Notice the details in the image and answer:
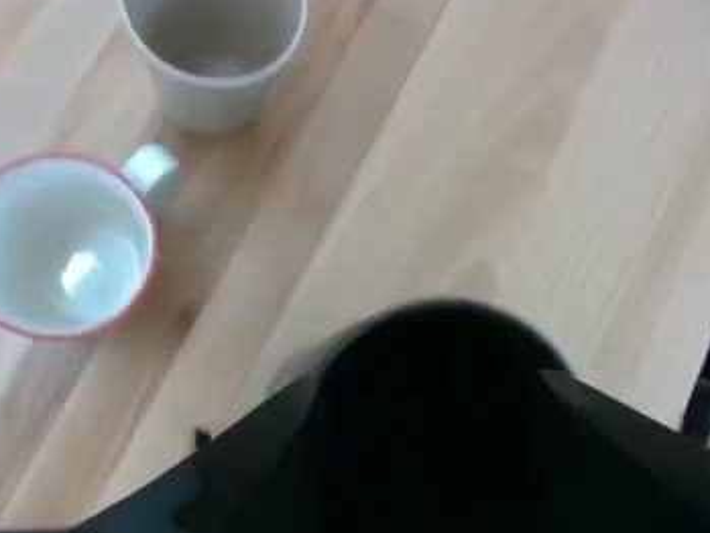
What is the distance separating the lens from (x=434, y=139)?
299 millimetres

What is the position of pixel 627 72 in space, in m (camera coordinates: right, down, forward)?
(0.136, -0.097, 0.329)

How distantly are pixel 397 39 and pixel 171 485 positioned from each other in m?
0.44

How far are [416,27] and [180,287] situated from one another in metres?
0.24

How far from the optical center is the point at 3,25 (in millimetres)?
401

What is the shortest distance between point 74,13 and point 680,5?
0.35 meters

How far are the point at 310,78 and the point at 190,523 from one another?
414mm

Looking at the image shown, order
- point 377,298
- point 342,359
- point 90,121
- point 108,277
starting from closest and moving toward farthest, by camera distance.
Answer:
point 342,359, point 377,298, point 108,277, point 90,121

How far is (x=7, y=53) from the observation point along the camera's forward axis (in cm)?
40.0

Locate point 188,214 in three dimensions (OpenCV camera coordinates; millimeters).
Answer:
(-104, -32, 415)

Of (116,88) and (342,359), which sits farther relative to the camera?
(116,88)

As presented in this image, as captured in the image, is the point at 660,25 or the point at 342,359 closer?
the point at 342,359

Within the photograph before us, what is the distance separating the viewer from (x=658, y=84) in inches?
13.11

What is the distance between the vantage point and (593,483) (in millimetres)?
83

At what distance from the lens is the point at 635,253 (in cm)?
31.9

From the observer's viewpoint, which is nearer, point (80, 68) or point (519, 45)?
point (519, 45)

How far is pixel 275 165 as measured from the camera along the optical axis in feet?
1.42

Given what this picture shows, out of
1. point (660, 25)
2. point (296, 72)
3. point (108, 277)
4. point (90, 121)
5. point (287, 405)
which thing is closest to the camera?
point (287, 405)

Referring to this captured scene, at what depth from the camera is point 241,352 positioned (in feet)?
1.35

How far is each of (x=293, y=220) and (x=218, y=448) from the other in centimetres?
35.9

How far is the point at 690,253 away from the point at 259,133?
265 millimetres

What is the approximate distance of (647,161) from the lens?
327 mm

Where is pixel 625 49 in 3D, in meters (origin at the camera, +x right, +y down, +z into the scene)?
(0.136, -0.109, 0.331)
